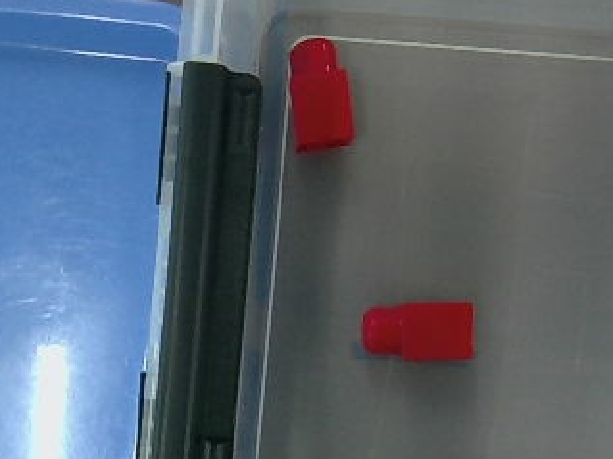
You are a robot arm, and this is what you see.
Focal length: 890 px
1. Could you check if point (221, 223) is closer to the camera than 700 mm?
yes
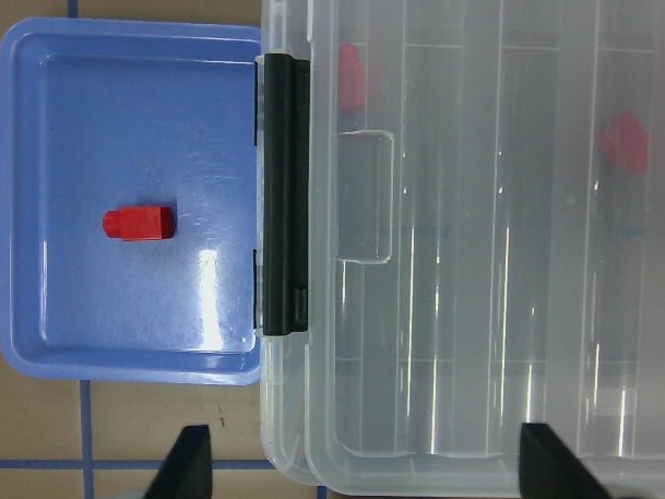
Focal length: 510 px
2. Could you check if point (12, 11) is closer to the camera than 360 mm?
no
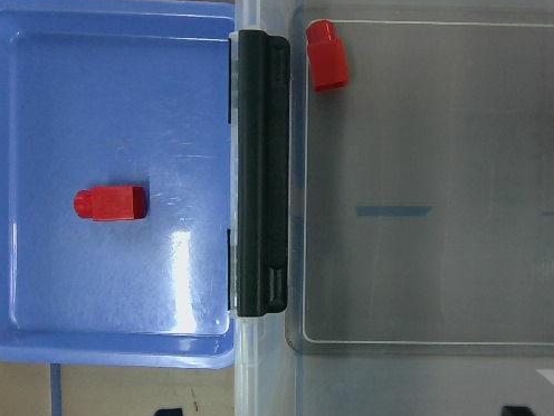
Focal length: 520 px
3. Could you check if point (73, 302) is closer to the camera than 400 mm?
no
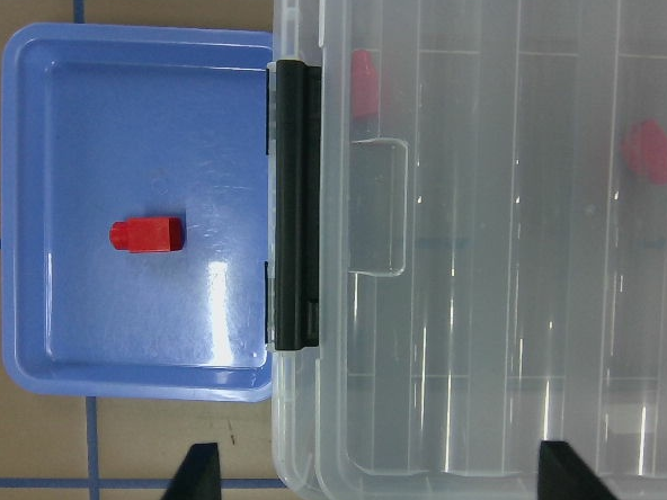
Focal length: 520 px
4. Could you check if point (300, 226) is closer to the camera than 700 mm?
yes
